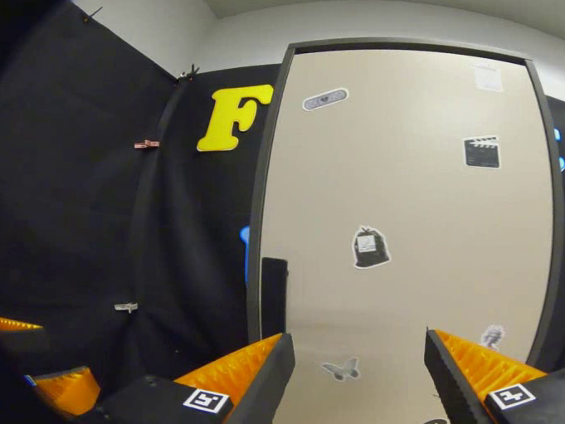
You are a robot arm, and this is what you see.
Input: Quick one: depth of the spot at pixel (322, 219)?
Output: 267 mm
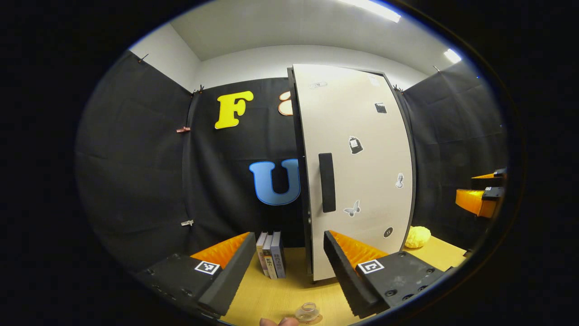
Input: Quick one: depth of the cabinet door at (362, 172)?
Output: 355 mm
